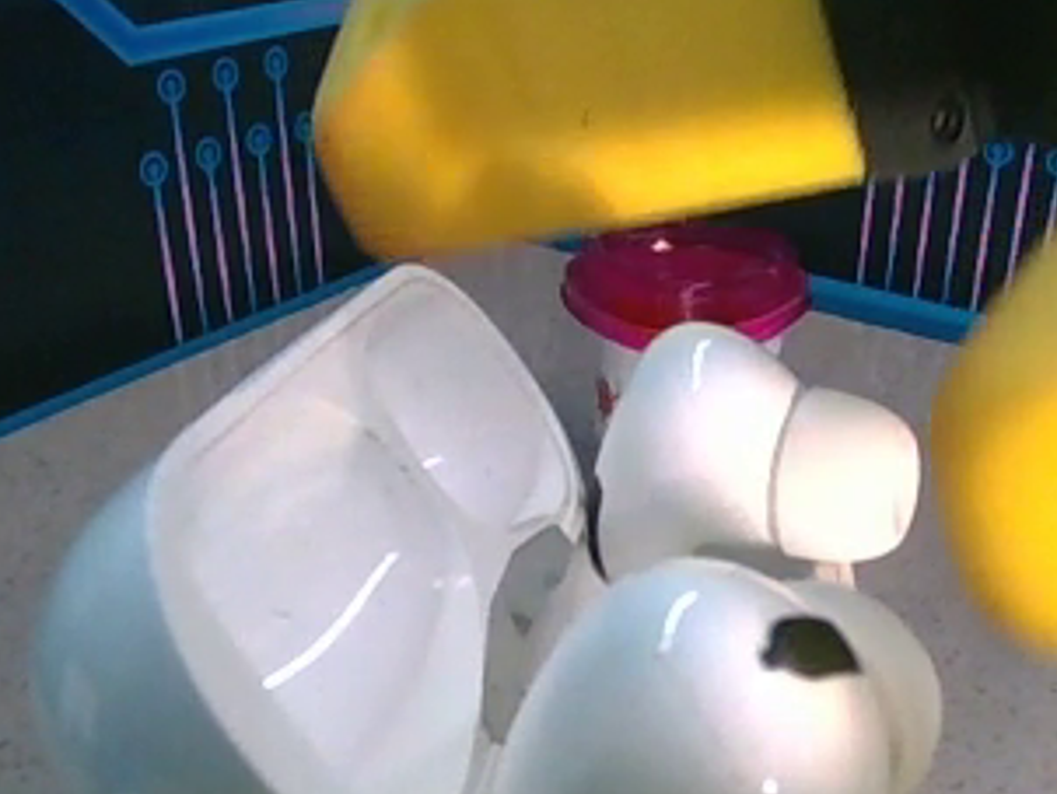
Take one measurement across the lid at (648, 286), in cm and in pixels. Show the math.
Real span: about 9.1 cm
Edge pixels: (564, 293), (801, 274)
Span in the image = sqrt((801 - 564)^2 + (293 - 274)^2) = 238 px
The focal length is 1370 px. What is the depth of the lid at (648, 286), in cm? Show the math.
Distance = focal length * real span / span in the image = 1370 * 9.1 / 238 = 52.4 cm
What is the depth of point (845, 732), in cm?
6.0
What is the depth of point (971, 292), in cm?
80.8
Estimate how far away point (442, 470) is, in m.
0.086
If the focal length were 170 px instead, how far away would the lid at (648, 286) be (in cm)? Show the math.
Distance = focal length * real span / span in the image = 170 * 9.1 / 238 = 6.5 cm
